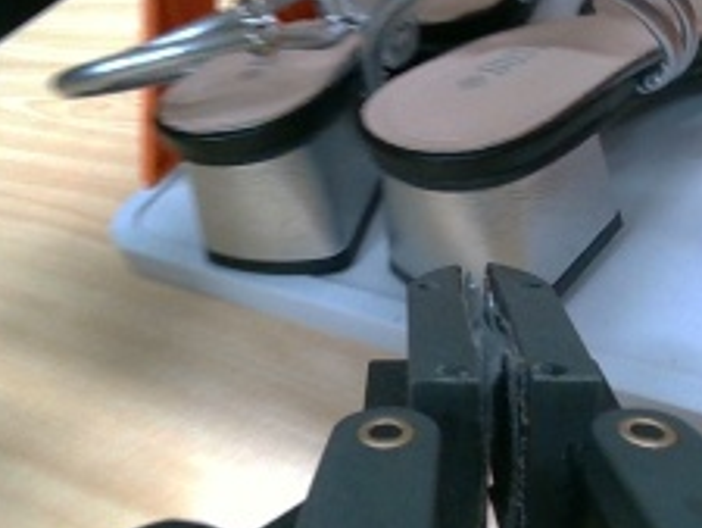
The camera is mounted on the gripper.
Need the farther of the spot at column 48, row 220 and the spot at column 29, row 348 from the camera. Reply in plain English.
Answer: Between the spot at column 48, row 220 and the spot at column 29, row 348, the object deeper in the scene is the spot at column 48, row 220.
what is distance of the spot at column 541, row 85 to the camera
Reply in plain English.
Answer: The range from the camera to the spot at column 541, row 85 is 15.6 cm.
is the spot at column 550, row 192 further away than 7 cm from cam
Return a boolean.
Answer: true
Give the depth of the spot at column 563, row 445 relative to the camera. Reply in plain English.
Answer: The image puts the spot at column 563, row 445 at a depth of 7.2 cm.
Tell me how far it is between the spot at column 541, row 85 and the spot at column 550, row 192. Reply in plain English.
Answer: The spot at column 541, row 85 and the spot at column 550, row 192 are 2.5 cm apart.
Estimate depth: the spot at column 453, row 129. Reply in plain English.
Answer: The distance from the camera to the spot at column 453, row 129 is 15.1 cm.
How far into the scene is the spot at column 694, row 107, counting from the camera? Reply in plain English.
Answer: Relative to the camera, the spot at column 694, row 107 sits at a depth of 21.4 cm.
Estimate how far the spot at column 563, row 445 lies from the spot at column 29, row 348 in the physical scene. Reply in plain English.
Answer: The direct distance between the spot at column 29, row 348 and the spot at column 563, row 445 works out to 21.3 cm.
